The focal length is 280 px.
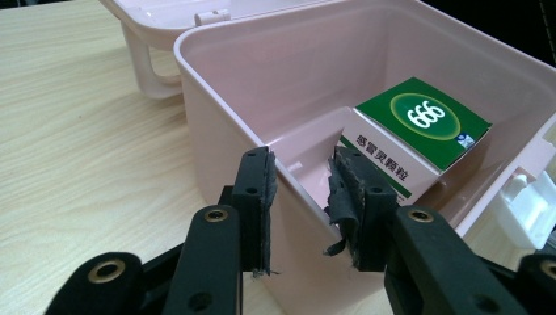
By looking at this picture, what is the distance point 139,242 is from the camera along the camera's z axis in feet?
0.659

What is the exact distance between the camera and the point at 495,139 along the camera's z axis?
0.225m

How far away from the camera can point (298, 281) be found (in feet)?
0.419

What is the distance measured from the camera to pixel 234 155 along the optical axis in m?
0.127

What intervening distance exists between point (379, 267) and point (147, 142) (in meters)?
0.237

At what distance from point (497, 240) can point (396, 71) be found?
17.7 cm

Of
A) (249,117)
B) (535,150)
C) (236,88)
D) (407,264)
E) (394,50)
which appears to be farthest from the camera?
(394,50)

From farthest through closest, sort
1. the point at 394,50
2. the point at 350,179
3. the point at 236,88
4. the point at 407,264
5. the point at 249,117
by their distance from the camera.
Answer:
the point at 394,50 → the point at 249,117 → the point at 236,88 → the point at 350,179 → the point at 407,264

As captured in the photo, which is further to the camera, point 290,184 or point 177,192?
point 177,192

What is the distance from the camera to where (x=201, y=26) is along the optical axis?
0.496 ft

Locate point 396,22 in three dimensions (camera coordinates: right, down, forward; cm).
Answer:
(10.7, -11.9, 25.1)

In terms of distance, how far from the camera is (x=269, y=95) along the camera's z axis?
0.227 meters

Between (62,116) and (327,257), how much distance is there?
0.939ft

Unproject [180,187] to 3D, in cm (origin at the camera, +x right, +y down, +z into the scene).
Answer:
(-7.9, 2.5, 23.4)

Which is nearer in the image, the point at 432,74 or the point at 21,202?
the point at 21,202

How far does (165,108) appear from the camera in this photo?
29.1 centimetres

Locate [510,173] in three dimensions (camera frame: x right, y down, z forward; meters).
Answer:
(0.091, 0.007, 0.109)

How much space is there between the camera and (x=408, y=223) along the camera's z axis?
0.214 ft

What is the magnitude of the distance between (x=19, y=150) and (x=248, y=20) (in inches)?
8.66

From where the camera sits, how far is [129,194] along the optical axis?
0.223 m

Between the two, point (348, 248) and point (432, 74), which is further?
point (432, 74)

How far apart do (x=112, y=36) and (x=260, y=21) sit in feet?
0.919

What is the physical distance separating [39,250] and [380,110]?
25.5cm
